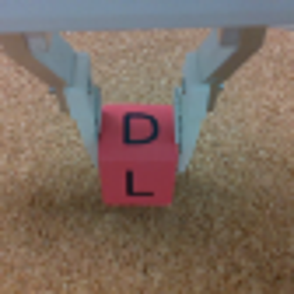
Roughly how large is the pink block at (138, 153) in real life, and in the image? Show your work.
Physical size ≈ 5.0 cm
Edge pixels: (138, 106), (138, 204)
Size in pixels = 204 − 106 = 98 px
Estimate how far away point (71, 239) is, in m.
0.18
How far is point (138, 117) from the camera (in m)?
0.17
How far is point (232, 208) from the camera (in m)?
0.19
